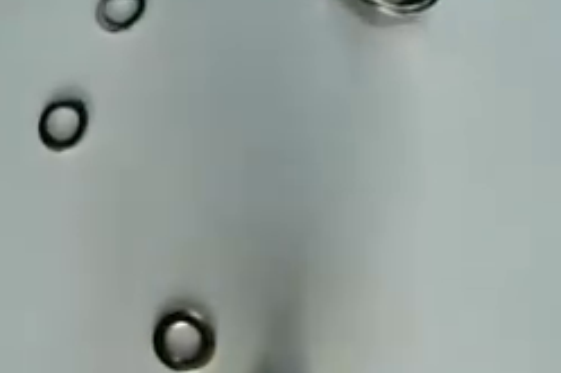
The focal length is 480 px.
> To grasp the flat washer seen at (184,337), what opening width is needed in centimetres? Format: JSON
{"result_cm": 1.8}
